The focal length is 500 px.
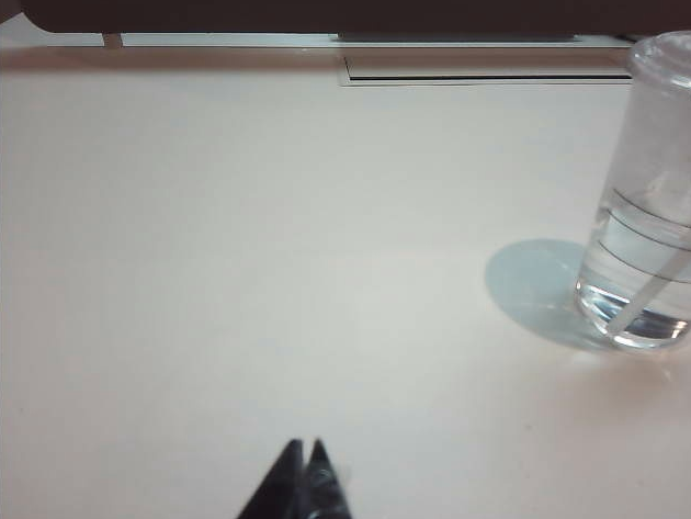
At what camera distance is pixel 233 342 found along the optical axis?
27.9 cm

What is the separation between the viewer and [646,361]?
270 mm

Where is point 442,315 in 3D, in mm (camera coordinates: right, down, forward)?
(58, 34, 297)

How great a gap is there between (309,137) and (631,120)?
0.314 metres

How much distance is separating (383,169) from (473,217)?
3.89 inches

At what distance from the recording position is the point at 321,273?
32.6 cm

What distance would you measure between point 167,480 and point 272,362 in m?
0.075

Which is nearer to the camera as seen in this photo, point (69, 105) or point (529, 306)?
point (529, 306)

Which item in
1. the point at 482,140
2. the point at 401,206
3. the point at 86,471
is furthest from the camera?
the point at 482,140

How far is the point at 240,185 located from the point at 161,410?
21.7 cm

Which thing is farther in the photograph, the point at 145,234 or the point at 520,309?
the point at 145,234

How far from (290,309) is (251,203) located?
0.126m

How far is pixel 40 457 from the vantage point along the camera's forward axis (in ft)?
0.736

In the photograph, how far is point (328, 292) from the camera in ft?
1.023

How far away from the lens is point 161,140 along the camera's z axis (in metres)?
0.475

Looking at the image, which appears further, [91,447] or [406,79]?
[406,79]

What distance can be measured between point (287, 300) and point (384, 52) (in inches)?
20.24

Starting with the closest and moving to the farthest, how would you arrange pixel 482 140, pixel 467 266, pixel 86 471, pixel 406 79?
pixel 86 471, pixel 467 266, pixel 482 140, pixel 406 79

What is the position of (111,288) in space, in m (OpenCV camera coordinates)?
(-0.145, 0.018, 0.313)

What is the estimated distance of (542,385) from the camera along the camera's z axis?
25.7 cm

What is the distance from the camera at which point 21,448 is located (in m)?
0.228

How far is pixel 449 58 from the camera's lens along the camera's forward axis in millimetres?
685

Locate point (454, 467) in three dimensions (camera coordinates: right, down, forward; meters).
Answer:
(0.049, 0.093, 0.221)
